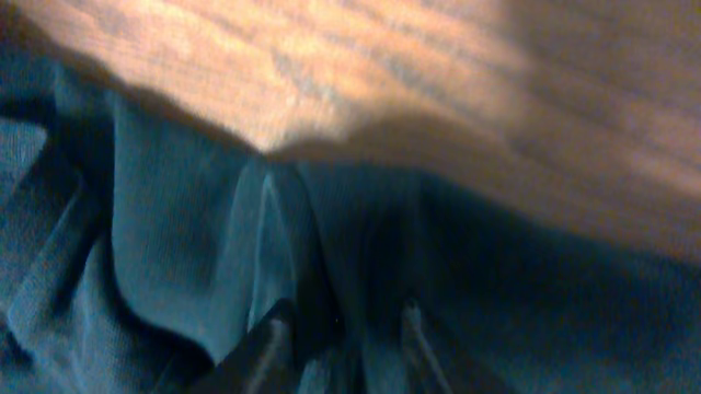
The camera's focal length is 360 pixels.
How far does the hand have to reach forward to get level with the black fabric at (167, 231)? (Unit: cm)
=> roughly 2.7 centimeters
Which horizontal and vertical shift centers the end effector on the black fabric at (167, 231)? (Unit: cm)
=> 5.8 centimeters left, 1.3 centimeters up
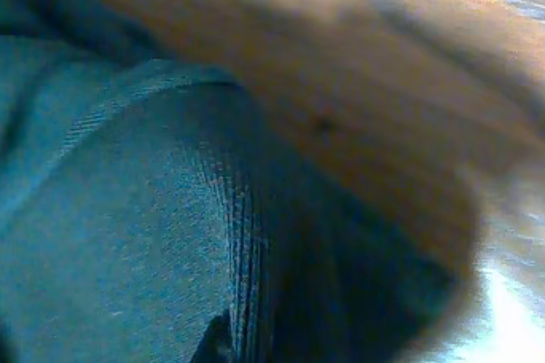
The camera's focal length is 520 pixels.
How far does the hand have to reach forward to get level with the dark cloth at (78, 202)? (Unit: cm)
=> roughly 3.8 centimeters
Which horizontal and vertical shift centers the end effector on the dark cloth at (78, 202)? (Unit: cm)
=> 4.0 centimeters left, 1.1 centimeters up
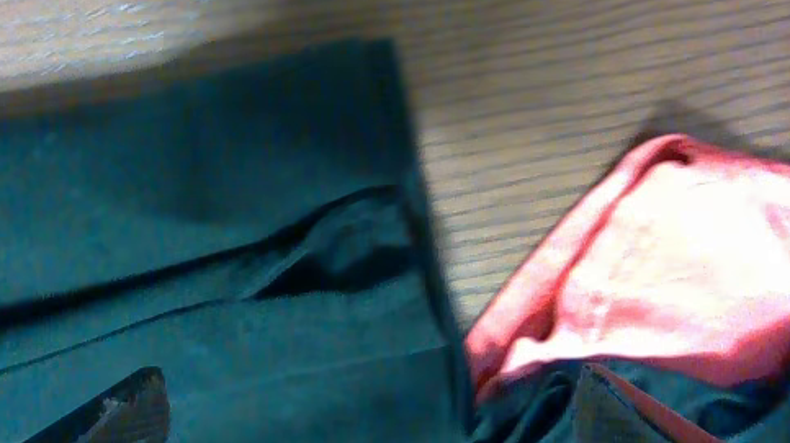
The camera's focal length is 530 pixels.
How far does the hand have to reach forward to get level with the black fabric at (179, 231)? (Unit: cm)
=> roughly 6.4 centimeters
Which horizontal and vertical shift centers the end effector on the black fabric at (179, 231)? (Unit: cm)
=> 5.4 centimeters left, 0.4 centimeters up
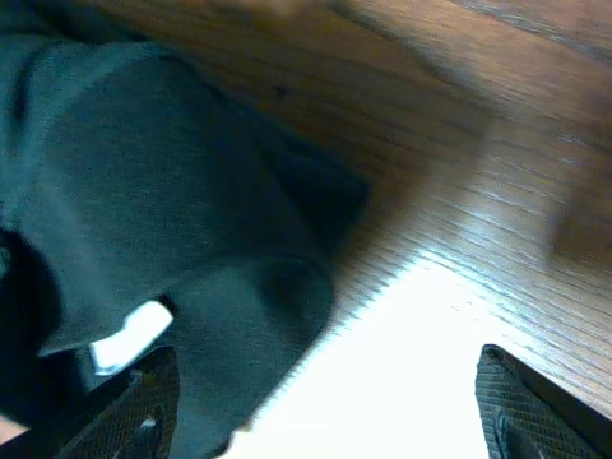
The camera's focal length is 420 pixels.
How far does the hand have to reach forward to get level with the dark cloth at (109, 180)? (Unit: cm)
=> roughly 3.4 centimeters
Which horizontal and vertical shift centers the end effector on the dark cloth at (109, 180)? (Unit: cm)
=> 5.8 centimeters left, 3.7 centimeters up
